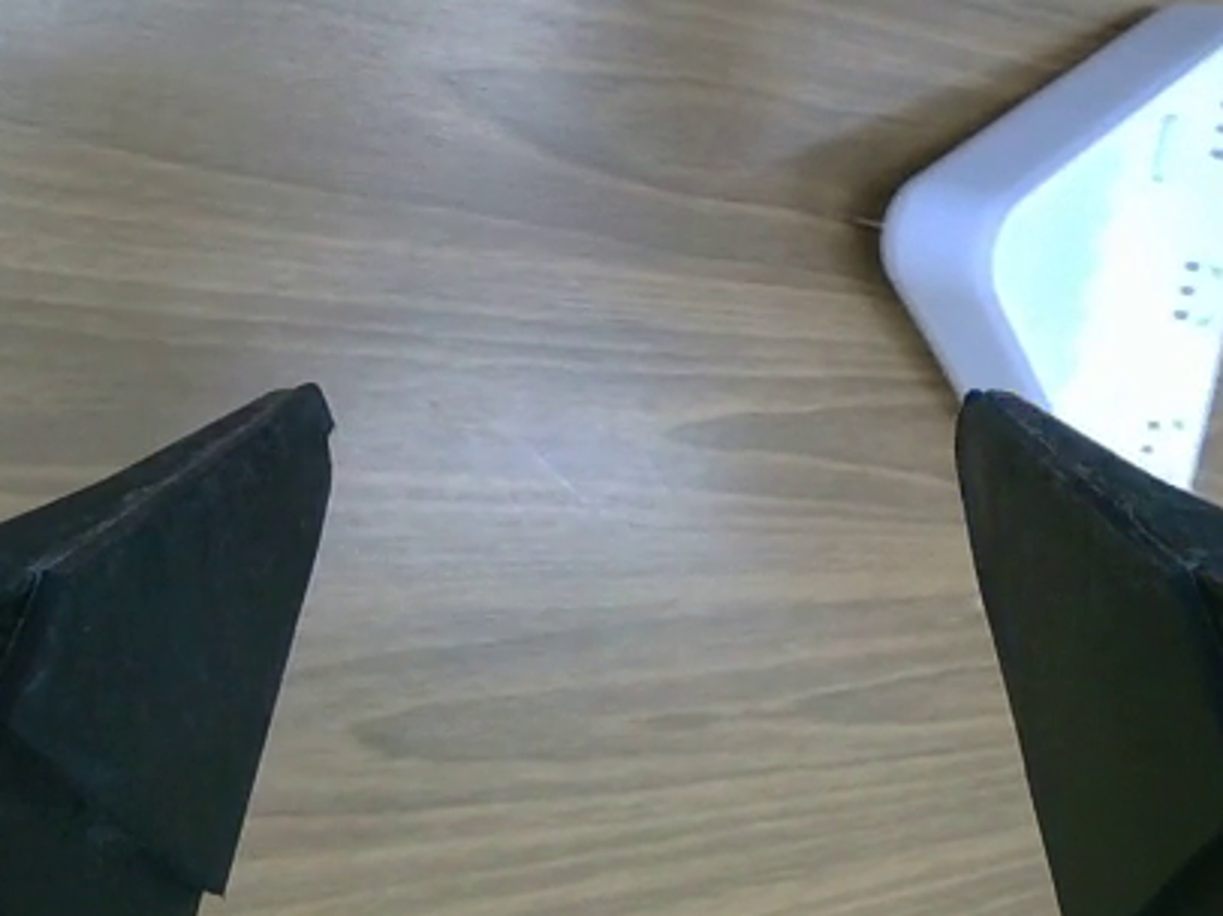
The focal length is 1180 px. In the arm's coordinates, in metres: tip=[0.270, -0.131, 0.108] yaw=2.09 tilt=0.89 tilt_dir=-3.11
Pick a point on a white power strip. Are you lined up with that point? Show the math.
White power strip: pixel (1064, 260)
Going straight down, the gripper lands at: (414, 310)
Offset right in the picture ~ 0.132 m
Offset up in the picture ~ 0.006 m
Picture right, in the arm's axes = (cos(yaw), sin(yaw)) = (cos(2.09), sin(2.09)) = (-0.496, 0.868)
Picture up, in the arm's axes = (-sin(yaw), cos(yaw)) = (-0.868, -0.496)
Move = offset right * picture right + offset up * picture up = 0.132 * (-0.496, 0.868) + 0.006 * (-0.868, -0.496) = (-0.071, 0.112) m
Goal = tip + move = (0.270, -0.131) + (-0.071, 0.112) = (0.199, -0.019) m
Distance to move = sqrt((-0.071)**2 + 0.112**2) = 0.133 m
Lined up (within 0.02 m)? 0.133 >= 0.02, so no
